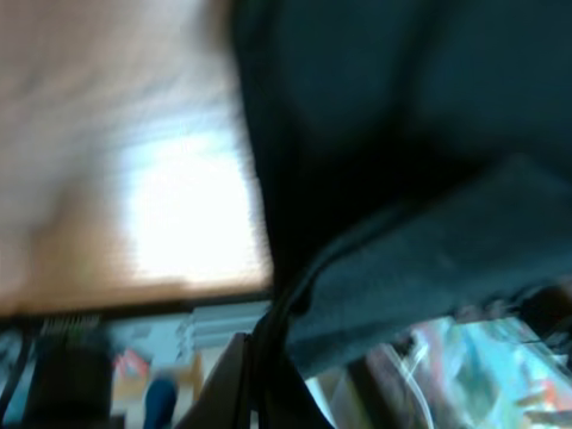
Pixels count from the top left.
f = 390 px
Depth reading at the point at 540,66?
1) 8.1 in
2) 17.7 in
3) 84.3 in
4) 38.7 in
1)
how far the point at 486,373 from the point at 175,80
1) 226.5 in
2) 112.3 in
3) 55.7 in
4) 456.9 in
3)
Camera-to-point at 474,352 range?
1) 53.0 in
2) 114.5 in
1)
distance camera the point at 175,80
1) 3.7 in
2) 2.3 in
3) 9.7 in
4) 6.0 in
3)
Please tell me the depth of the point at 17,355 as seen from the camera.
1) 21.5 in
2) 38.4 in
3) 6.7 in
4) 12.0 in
4)
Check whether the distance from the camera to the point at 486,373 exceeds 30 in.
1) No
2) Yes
2)
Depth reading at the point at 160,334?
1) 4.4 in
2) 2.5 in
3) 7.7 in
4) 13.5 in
4)
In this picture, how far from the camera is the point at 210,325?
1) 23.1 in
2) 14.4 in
2)
